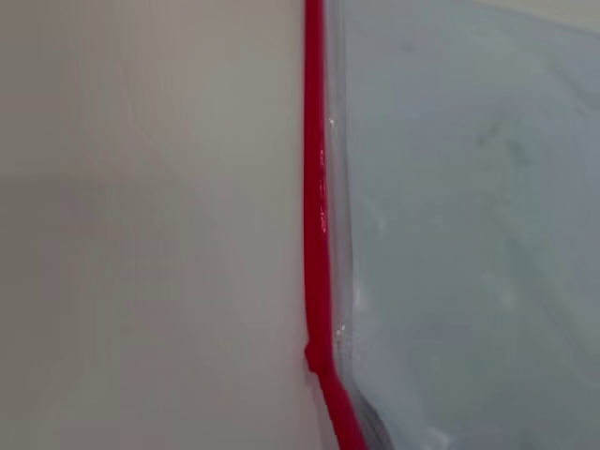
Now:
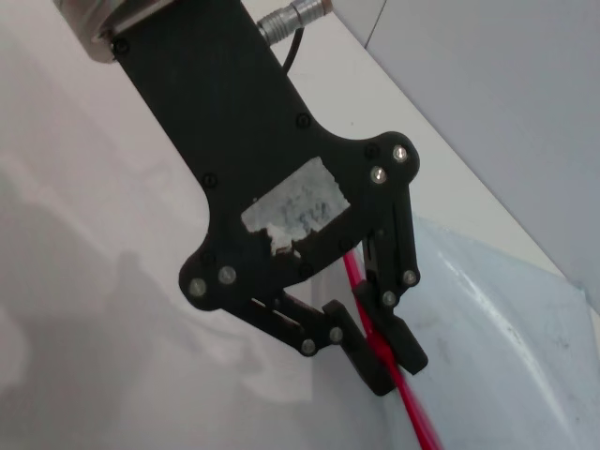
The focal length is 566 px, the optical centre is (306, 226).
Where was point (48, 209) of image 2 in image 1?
out of view
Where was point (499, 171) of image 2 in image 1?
out of view
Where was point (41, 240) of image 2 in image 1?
out of view
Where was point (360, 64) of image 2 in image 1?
out of view
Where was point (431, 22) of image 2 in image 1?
out of view
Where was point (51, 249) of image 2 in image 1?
out of view
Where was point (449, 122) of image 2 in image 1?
out of view
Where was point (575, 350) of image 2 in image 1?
out of view
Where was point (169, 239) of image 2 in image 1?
out of view
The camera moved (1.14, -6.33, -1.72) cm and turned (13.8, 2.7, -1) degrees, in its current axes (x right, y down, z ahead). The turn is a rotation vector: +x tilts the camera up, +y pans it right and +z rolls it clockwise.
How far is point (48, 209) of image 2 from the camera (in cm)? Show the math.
Same point in image 1: out of view, so can't triangulate
Depth ≈ 30.3 cm
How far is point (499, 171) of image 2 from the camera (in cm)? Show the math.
Same point in image 1: out of view, so can't triangulate
Depth ≈ 48.2 cm
